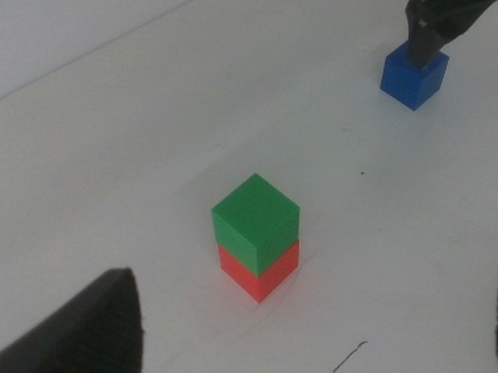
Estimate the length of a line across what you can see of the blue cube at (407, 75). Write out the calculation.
Real span: about 6.9 cm
Edge pixels: (384, 68), (440, 85)
Span in the image = sqrt((440 - 384)^2 + (85 - 68)^2) = 59 px
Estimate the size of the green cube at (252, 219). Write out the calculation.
Real span: about 6.7 cm
Edge pixels: (228, 195), (284, 251)
Span in the image = sqrt((284 - 228)^2 + (251 - 195)^2) = 79 px
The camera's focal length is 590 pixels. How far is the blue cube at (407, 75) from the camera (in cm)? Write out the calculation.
Distance = focal length * real span / span in the image = 590 * 6.9 / 59 = 69.0 cm
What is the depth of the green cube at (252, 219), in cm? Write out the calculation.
Distance = focal length * real span / span in the image = 590 * 6.7 / 79 = 50.0 cm
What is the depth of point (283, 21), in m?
0.777
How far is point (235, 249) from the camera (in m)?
0.484
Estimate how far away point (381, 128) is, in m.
0.664
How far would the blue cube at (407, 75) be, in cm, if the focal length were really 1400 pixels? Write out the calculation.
Distance = focal length * real span / span in the image = 1400 * 6.9 / 59 = 163.7 cm
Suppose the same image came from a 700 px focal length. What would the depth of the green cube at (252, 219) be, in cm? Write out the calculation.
Distance = focal length * real span / span in the image = 700 * 6.7 / 79 = 59.4 cm
